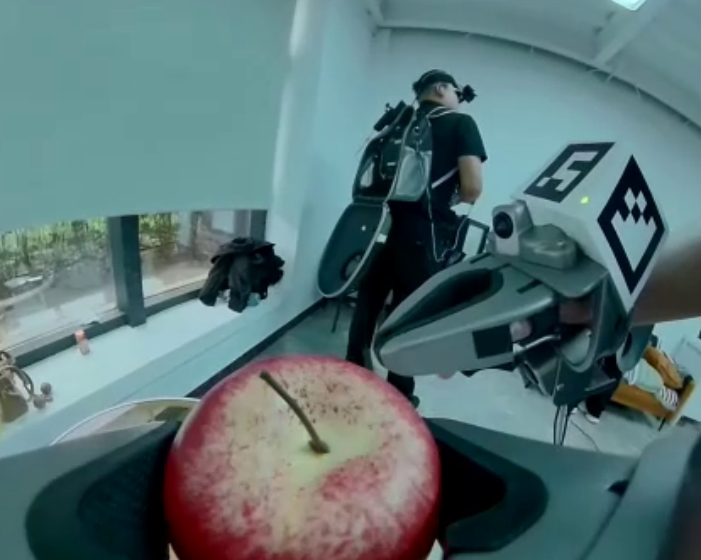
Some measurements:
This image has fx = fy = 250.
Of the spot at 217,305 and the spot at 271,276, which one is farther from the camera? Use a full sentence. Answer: When the spot at 271,276 and the spot at 217,305 are compared by camera distance, the farther is the spot at 271,276.
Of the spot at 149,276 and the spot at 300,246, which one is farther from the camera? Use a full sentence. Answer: When the spot at 300,246 and the spot at 149,276 are compared by camera distance, the farther is the spot at 300,246.
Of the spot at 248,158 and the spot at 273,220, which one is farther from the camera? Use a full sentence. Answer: When the spot at 273,220 and the spot at 248,158 are compared by camera distance, the farther is the spot at 273,220.
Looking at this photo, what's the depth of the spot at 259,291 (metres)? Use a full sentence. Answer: The estimated depth of the spot at 259,291 from the camera is 1.46m.
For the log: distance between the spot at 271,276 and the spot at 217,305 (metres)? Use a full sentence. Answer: Measured in 3D, the distance from the spot at 271,276 to the spot at 217,305 is 0.41m.
